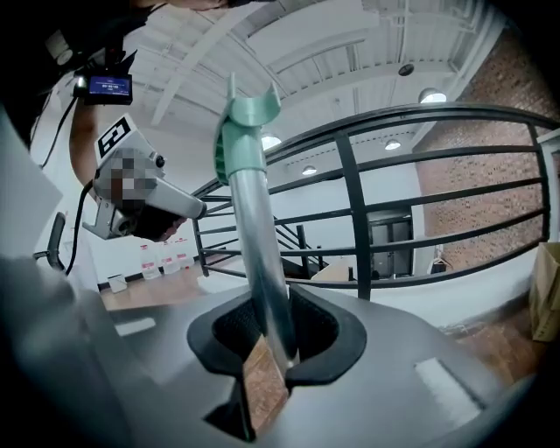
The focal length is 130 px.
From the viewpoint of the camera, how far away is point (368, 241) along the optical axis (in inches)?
18.85

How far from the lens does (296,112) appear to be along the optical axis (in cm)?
252.4

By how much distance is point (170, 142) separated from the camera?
1849mm

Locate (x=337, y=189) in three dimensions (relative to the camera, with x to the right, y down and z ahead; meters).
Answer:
(2.276, -1.292, 5.038)

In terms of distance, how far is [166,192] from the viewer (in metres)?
0.11

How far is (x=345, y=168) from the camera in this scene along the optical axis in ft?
1.62

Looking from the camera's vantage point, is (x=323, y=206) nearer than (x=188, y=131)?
No

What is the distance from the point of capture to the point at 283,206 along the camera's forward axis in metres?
5.41

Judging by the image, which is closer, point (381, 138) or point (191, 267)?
point (191, 267)

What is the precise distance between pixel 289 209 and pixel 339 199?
7.180 feet

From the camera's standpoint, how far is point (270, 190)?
2.248ft

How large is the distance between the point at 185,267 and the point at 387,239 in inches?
256.11

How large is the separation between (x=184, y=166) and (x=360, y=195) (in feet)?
9.59

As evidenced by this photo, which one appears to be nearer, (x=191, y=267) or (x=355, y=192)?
(x=355, y=192)

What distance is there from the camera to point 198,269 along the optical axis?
5.952 feet

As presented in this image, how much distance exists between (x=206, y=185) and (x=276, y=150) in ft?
2.20

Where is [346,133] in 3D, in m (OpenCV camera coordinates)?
(0.273, -0.370, 0.463)

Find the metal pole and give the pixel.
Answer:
[262, 248]
